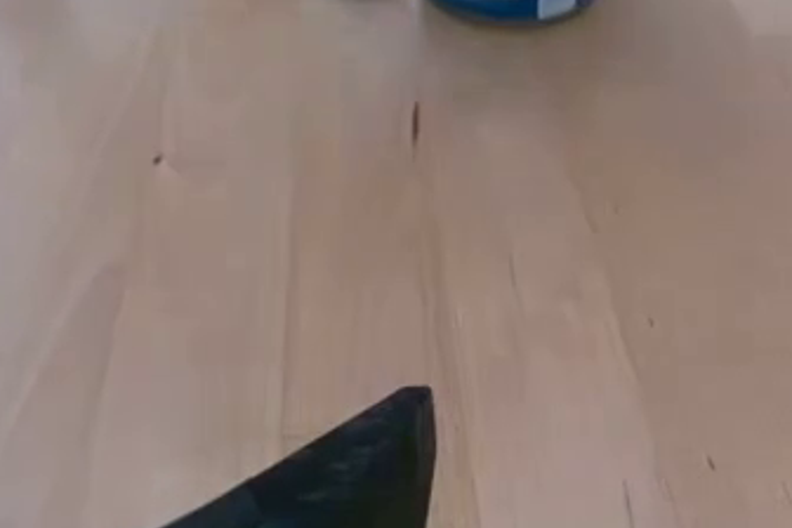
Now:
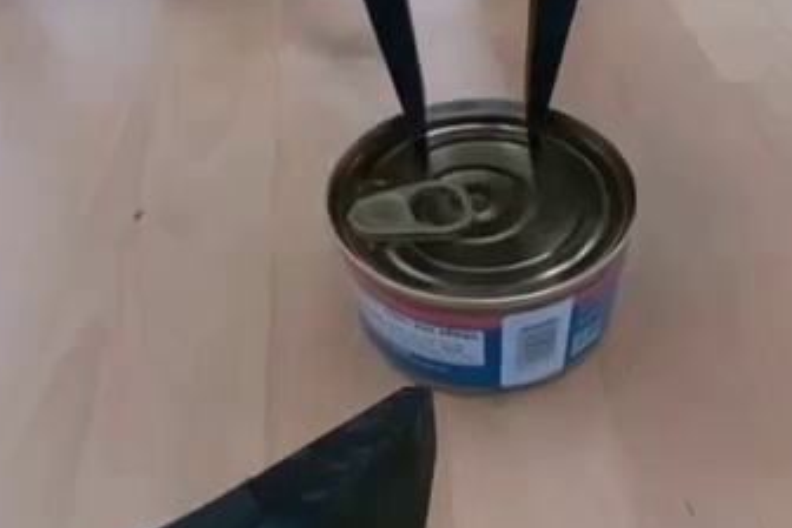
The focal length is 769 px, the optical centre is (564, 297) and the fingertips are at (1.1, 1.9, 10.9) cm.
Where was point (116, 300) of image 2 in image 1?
[134, 241]
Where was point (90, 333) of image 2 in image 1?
[109, 275]
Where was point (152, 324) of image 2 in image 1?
[170, 267]
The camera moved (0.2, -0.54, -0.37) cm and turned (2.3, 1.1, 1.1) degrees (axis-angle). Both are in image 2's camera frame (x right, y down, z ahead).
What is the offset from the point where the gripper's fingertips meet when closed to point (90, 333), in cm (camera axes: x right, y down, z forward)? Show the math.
Same point in image 1: (109, 275)
Lens distortion: small
Without the rotation = (109, 275) rotated by (-2.3, -1.1, -1.1) degrees = (89, 315)
Parallax in y = 315 − 333 = -18 px
Pixels from centre = 315 − 297 = 18 px
Depth = (focal length × move down − pixels from centre × move ahead) / parallax = (769 × (-0.54) − 18 × (-0.37)) / (-18) = (-415.26 − (-6.66)) / (-18) = -408.6 / (-18) = 22.7 cm
Right of the camera ≈ -14.2 cm
Down from the camera ≈ 1.1 cm
From the fingertips = (right, down, depth) − fingertips = (-14.2, 1.1, 22.7) − (1.1, 1.9, 10.9) = (-15.3, -0.8, 11.8) cm
Would the fingertips close on that exact spot? no
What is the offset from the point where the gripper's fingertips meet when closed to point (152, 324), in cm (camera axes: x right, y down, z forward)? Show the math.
Same point in image 1: (170, 267)
Lens distortion: small
Without the rotation = (170, 267) rotated by (-2.3, -1.1, -1.1) degrees = (151, 306)
Parallax in y = 306 − 324 = -18 px
Pixels from centre = 306 − 297 = 9 px
Depth = (focal length × move down − pixels from centre × move ahead) / parallax = (769 × (-0.54) − 9 × (-0.37)) / (-18) = (-415.26 − (-3.33)) / (-18) = -411.93 / (-18) = 22.9 cm
Right of the camera = (x − centre x) × depth / focal length = (152 − 564) × 22.9 / 769 = -12.3 cm
Down from the camera = (y − centre y) × depth / focal length = (324 − 297) × 22.9 / 769 = 0.8 cm
From the fingertips = (right, down, depth) − fingertips = (-12.3, 0.8, 22.9) − (1.1, 1.9, 10.9) = (-13.4, -1.1, 12.0) cm
Would the fingertips close on that exact spot? no
